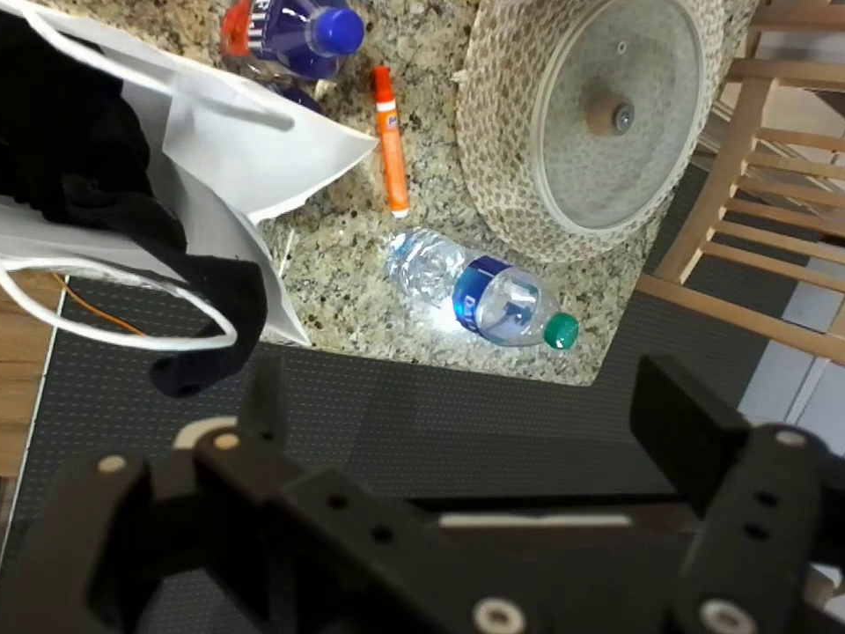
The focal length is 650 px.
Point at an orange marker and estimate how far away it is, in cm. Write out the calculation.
Location: (385, 95)
Endpoints: (381, 65), (400, 218)
Size in the image = sqrt((400 - 381)**2 + (218 - 65)**2) = 154 px
Actual size ~ 13.0 cm
Distance = focal length * actual size / size in the image = 650 * 13.0 / 154 = 54.9 cm
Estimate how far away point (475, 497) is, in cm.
238.3
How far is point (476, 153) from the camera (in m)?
0.62
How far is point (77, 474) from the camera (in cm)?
10.4
